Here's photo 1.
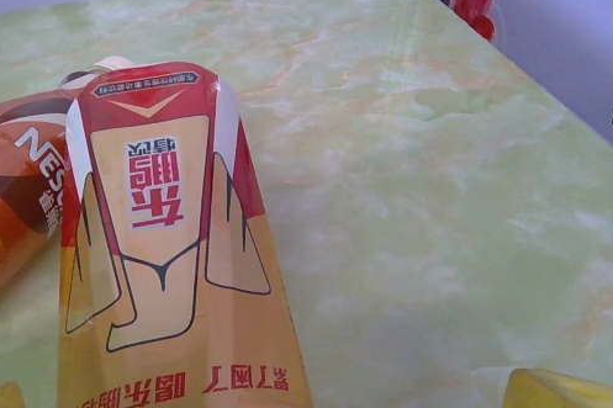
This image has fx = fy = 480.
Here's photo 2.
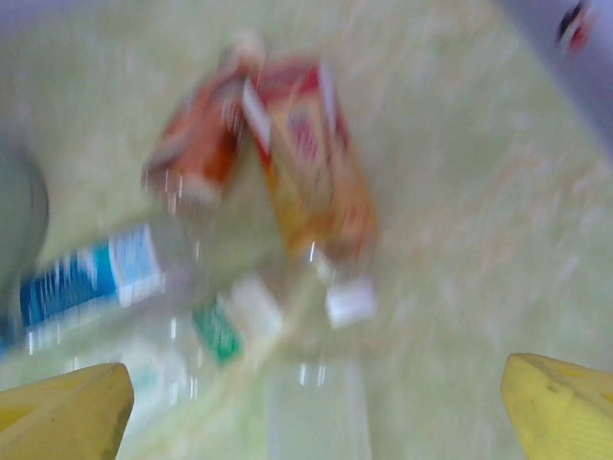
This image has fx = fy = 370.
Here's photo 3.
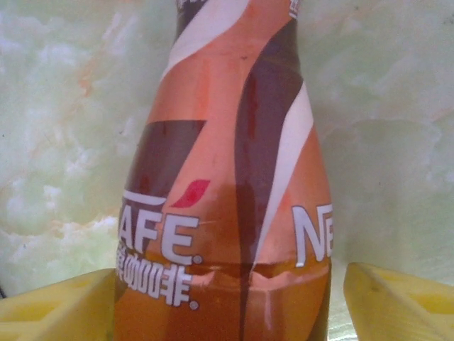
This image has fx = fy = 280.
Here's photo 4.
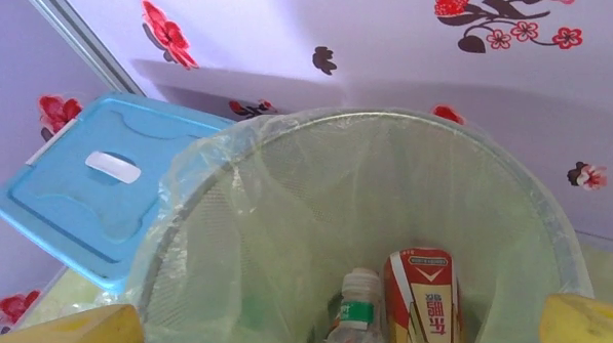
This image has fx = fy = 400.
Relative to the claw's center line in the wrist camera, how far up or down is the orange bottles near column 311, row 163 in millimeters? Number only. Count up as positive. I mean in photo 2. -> 11
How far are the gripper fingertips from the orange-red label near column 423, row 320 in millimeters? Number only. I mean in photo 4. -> 300
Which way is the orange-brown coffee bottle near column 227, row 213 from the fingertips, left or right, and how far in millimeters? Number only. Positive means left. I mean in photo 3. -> 2
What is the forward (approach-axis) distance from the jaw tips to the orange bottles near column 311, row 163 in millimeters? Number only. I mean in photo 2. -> 164
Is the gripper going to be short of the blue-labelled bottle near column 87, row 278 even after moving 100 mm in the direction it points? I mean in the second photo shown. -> Yes
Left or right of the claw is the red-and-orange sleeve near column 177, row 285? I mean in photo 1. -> left
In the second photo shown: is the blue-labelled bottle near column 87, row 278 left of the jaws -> Yes
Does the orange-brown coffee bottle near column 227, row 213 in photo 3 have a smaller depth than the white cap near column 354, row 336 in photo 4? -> Yes
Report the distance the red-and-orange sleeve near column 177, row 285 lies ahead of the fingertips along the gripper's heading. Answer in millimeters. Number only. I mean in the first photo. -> 30
